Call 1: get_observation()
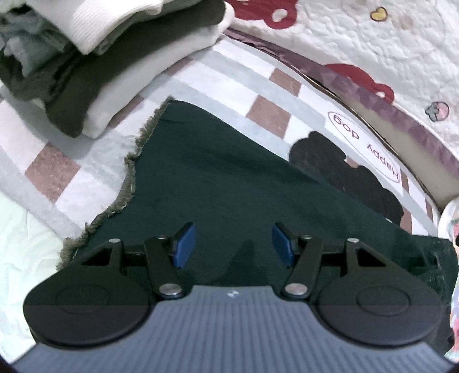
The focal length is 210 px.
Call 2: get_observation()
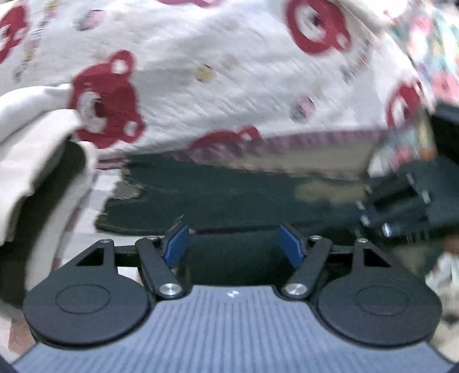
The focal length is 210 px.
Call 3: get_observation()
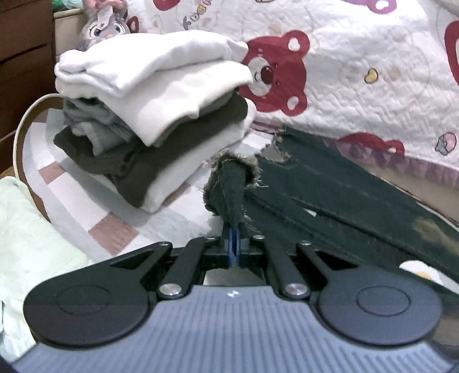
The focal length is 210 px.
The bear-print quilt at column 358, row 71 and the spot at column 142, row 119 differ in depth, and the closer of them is the spot at column 142, row 119.
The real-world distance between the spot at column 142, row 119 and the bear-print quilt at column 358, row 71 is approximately 19.5 inches.
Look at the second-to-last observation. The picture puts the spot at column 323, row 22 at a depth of 17.8 inches.
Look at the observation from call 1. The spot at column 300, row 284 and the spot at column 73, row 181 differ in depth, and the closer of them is the spot at column 300, row 284.
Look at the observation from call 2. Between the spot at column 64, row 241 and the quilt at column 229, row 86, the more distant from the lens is the quilt at column 229, row 86.
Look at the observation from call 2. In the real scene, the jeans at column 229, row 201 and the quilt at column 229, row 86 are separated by 10.9 inches, point to point.
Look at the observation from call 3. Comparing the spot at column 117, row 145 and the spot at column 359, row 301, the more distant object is the spot at column 117, row 145.
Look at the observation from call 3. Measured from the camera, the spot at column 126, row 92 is 8.2 inches away.
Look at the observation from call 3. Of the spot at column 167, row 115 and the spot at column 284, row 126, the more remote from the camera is the spot at column 284, row 126.
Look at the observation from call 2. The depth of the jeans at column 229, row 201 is 18.2 inches.
